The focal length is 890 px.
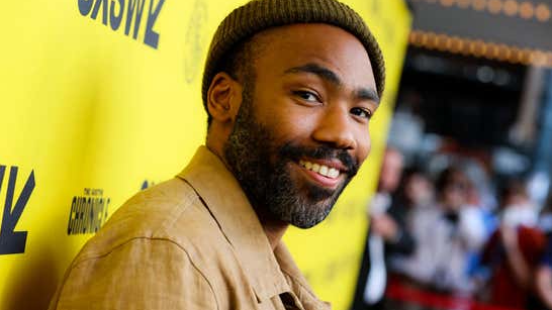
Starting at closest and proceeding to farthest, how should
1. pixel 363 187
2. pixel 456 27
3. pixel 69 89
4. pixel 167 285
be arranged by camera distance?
pixel 167 285, pixel 69 89, pixel 363 187, pixel 456 27

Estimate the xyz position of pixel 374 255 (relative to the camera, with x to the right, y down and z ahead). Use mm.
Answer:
(664, 681, 6003)

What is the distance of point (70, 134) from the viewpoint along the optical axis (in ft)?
5.34

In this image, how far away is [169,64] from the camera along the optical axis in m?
2.00

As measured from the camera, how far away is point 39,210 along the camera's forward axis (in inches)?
62.6

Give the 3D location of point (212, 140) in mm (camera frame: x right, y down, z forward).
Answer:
(-126, -28, 1773)

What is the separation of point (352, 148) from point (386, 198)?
5126 millimetres

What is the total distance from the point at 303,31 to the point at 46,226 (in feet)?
1.97

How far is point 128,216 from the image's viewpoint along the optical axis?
4.66ft

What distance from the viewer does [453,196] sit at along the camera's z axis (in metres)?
6.75

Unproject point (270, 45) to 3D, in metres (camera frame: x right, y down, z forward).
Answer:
(-0.01, -0.21, 1.70)

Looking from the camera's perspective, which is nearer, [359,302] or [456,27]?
[359,302]

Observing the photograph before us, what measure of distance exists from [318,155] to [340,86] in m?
0.14

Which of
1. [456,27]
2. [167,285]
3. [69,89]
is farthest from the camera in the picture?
[456,27]

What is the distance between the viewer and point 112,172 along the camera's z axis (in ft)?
6.07

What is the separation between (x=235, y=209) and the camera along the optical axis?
161 centimetres

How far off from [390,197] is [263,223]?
205 inches

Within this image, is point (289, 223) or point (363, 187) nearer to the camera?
point (289, 223)

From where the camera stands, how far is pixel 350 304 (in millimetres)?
5540

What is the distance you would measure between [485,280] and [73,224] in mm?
5699

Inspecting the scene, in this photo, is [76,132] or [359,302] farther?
[359,302]

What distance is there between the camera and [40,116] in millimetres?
1511

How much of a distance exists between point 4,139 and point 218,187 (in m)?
0.39
